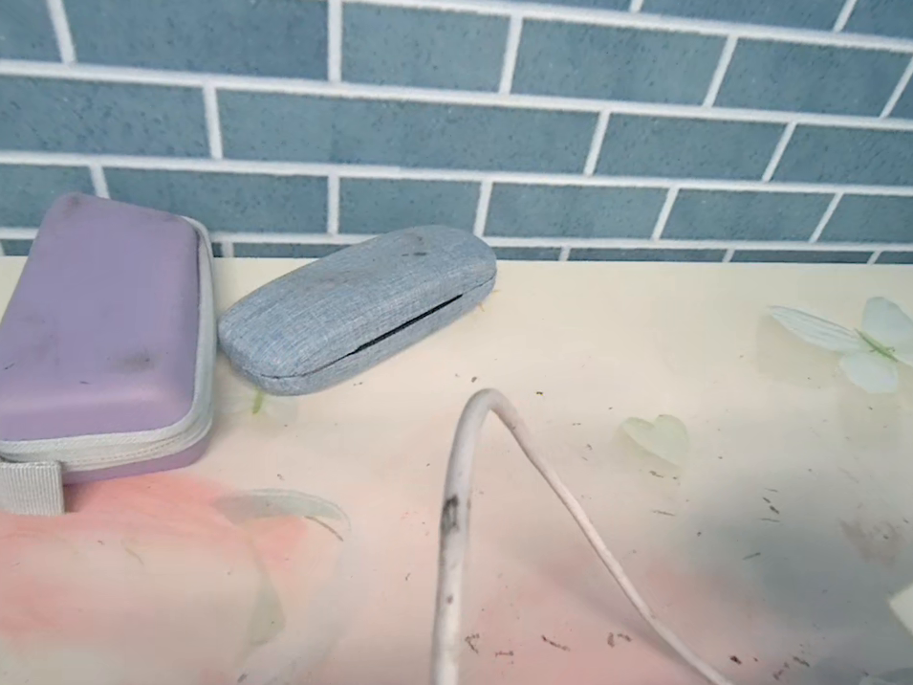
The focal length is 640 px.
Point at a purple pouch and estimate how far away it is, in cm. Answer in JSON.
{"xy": [88, 402], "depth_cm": 22.9}
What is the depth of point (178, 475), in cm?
25.4
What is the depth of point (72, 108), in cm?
30.4
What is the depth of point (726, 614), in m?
0.24
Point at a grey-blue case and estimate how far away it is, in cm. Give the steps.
Pixel: (356, 306)
Edges: (333, 254), (385, 358)
Size in pixels = sqrt((385 - 333)**2 + (358 - 254)**2) = 116 px
Physical size ~ 5.8 cm
Depth = focal length * physical size / size in pixels = 640 * 5.8 / 116 = 32.0 cm
